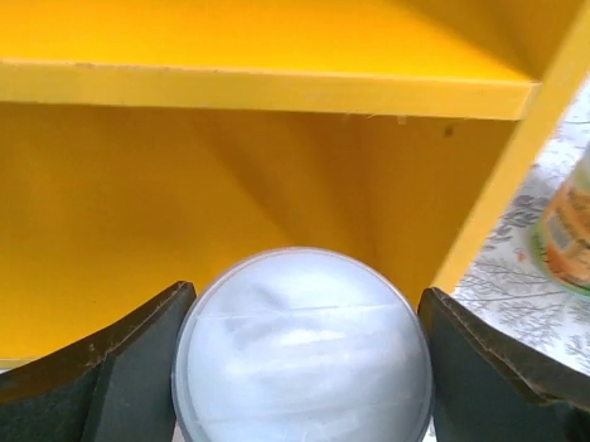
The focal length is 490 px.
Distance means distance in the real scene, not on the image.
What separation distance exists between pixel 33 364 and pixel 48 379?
13 mm

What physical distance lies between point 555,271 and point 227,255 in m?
0.22

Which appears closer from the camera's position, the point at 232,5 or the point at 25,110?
the point at 232,5

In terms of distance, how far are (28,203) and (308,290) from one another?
267 mm

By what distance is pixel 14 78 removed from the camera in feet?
0.42

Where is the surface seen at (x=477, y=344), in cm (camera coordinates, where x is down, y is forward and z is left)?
(2.5, 9.7, -3.7)

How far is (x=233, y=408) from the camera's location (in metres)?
0.12

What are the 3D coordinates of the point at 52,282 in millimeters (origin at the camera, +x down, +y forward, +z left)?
(37, 292, 143)

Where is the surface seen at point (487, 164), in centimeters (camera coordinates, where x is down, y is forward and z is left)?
(-1.9, 16.0, -6.4)

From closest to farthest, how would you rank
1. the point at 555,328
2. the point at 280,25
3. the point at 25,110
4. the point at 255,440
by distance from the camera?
the point at 255,440
the point at 280,25
the point at 555,328
the point at 25,110

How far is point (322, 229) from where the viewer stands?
0.32m

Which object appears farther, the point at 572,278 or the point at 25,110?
the point at 25,110

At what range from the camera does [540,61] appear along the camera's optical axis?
5.12 inches

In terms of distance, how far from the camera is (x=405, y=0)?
0.15 meters

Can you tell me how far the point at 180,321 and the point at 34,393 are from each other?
0.06 metres

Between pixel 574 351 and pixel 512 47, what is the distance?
0.23 m

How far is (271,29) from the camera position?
141 mm

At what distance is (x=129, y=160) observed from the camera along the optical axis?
0.36m

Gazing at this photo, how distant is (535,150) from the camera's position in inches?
5.88

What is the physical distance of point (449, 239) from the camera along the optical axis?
0.19 m

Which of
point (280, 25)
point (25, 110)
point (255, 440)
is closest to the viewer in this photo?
point (255, 440)

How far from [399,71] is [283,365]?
83mm

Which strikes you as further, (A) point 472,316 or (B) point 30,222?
(B) point 30,222
